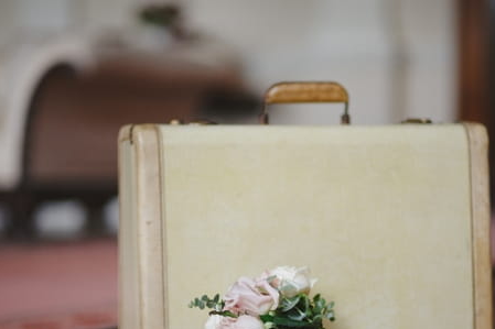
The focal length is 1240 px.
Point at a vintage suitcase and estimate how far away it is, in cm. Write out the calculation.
Position in the image: (311, 218)
Opposite edges: (119, 234), (486, 228)
Apparent span = √((486 - 119)² + (234 - 228)²) = 367 px
Real span ≈ 51.5 cm
Depth = focal length · real span / apparent span = 1240 · 51.5 / 367 = 174.0 cm
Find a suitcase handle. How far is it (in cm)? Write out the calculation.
Position in the image: (304, 96)
Opposite edges: (264, 97), (346, 95)
Apparent span = √((346 - 264)² + (97 - 95)²) = 82 px
Real span ≈ 12.0 cm
Depth = focal length · real span / apparent span = 1240 · 12.0 / 82 = 181.5 cm
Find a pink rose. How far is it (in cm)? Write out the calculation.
Position in the image: (251, 297)
Opposite edges: (224, 296), (278, 298)
Apparent span = √((278 - 224)² + (298 - 296)²) = 54 px
Real span ≈ 7.0 cm
Depth = focal length · real span / apparent span = 1240 · 7.0 / 54 = 160.7 cm
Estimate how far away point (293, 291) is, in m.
1.602
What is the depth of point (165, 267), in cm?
168.8
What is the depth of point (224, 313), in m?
1.618
